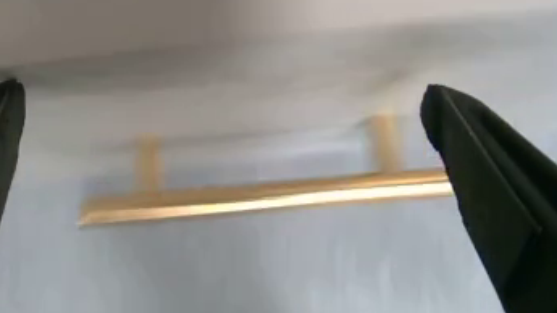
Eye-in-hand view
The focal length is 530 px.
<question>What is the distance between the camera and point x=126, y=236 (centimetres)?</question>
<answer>About 29 centimetres from the camera.</answer>
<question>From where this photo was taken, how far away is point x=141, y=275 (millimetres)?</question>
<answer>Roughly 293 millimetres.</answer>
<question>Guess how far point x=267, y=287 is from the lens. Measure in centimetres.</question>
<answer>About 30 centimetres from the camera.</answer>
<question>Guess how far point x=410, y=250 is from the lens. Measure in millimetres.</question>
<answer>311 millimetres or so.</answer>
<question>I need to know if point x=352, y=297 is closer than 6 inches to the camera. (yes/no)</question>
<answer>no</answer>
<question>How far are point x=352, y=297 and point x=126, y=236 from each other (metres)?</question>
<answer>Approximately 0.13 metres.</answer>
